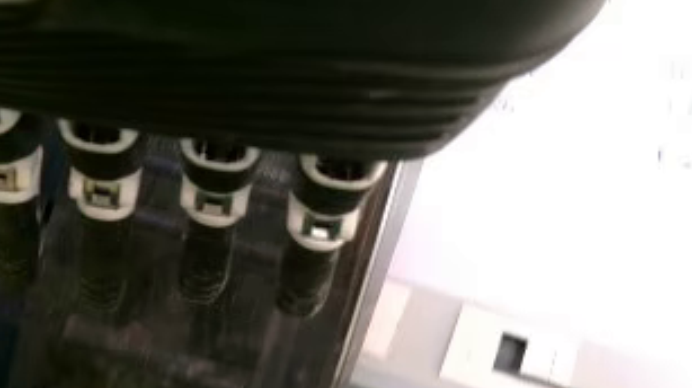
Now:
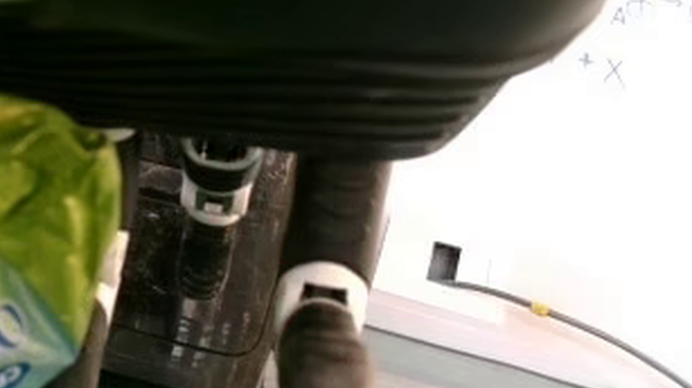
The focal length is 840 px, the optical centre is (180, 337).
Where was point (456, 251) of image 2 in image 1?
[522, 342]
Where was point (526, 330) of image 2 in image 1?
out of view
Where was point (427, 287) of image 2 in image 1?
[492, 377]
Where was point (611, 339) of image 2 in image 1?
out of view
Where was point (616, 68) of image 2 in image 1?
[685, 166]
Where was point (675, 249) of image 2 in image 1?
out of view
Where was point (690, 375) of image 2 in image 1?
out of view
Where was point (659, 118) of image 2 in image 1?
out of view
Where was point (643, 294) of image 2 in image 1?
out of view
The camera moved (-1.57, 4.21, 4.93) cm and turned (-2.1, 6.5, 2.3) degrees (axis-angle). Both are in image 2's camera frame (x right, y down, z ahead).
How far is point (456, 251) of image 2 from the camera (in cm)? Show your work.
Match in image 1: (522, 342)
Lens distortion: too large to triangulate
Depth ≈ 70.5 cm
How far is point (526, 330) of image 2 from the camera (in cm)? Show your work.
Match in image 1: out of view, so can't triangulate
Depth ≈ 66.2 cm
